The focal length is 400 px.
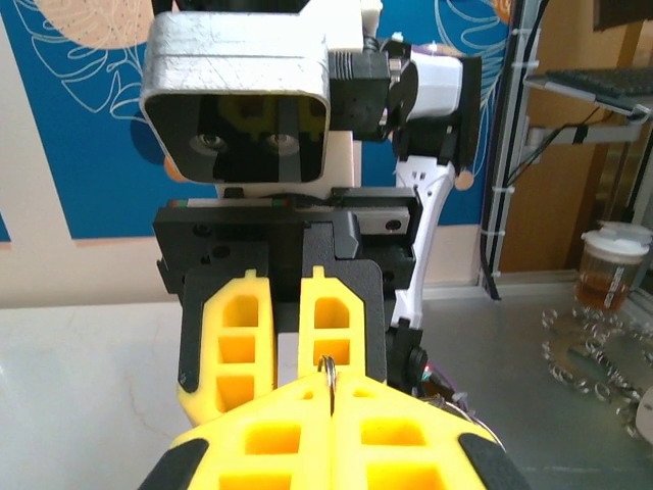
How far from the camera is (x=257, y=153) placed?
11.3cm

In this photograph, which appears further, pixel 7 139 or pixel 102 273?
pixel 102 273

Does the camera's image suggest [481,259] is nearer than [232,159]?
No

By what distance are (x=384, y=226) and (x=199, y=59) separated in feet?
0.304

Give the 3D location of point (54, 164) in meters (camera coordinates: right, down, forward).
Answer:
(-0.473, -0.138, 0.689)

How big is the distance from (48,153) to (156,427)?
0.499 meters

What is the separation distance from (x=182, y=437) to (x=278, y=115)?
0.232 feet

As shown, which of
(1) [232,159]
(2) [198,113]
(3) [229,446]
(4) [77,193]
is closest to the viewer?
(3) [229,446]

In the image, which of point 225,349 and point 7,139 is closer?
point 225,349

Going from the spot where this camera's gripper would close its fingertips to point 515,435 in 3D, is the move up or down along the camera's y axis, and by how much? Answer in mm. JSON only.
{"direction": "down", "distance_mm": 199}

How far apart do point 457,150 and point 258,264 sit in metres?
0.381

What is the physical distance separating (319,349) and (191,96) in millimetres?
75

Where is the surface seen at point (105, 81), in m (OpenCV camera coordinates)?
(-0.355, -0.261, 0.636)

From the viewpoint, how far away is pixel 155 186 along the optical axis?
0.710 meters

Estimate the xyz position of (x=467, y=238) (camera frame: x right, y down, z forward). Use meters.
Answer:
(0.272, -0.012, 0.776)

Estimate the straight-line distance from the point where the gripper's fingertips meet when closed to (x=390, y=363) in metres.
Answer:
0.358

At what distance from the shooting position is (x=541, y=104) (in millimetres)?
672

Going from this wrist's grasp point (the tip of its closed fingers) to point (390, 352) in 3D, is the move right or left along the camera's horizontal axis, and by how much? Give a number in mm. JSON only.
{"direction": "right", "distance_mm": 67}

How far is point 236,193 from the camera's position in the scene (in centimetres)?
16.0

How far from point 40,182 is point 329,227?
764 millimetres

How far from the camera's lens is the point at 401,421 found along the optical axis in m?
0.071

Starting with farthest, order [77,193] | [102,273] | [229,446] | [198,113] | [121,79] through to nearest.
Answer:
[102,273]
[77,193]
[121,79]
[198,113]
[229,446]

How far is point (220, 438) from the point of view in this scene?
6.5cm

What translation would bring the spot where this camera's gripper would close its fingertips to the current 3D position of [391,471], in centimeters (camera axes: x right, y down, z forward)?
(0.8, -0.1, -3.5)

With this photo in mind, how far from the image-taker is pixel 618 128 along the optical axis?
0.688 m

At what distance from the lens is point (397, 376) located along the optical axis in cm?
43.2

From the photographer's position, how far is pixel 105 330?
0.696m
